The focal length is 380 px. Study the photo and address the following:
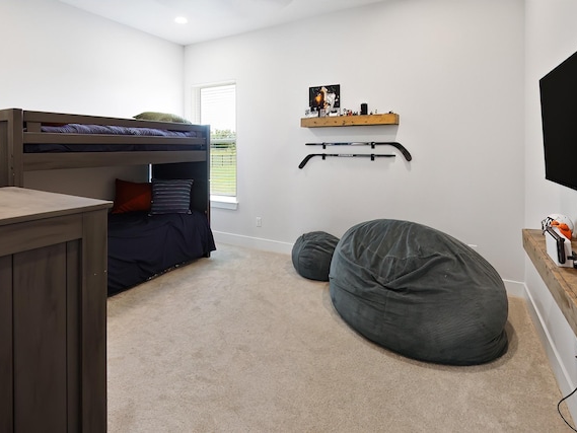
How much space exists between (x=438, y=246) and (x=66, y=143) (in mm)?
2601

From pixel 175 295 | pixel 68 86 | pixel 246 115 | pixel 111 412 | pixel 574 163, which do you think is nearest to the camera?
pixel 574 163

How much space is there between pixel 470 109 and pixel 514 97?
32 centimetres

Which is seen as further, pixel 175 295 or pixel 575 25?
pixel 175 295

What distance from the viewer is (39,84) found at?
11.1 feet

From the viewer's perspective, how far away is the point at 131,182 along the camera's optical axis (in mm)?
4209

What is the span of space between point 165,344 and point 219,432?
85cm

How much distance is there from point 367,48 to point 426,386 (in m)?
2.97

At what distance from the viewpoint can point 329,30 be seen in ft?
12.3

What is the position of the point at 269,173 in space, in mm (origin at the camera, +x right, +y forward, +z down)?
(-220, 4317, -487)

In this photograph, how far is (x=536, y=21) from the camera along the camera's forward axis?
2494 millimetres

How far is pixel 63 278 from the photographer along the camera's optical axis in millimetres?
1028

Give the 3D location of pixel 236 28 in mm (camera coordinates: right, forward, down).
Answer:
(-574, 4192, -2083)

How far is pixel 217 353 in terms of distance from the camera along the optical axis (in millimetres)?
2190

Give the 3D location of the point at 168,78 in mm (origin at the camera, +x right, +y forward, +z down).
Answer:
(-1482, 4678, -1708)

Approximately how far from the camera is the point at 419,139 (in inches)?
134

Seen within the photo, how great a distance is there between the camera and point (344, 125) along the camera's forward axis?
3.65 meters

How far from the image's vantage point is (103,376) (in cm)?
115

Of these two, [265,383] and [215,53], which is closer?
[265,383]

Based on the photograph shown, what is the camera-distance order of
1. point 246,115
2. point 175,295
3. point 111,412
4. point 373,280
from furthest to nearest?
point 246,115 → point 175,295 → point 373,280 → point 111,412

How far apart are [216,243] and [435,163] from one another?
271cm

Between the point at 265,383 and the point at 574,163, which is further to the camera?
the point at 265,383

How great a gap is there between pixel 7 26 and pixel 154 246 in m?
2.18
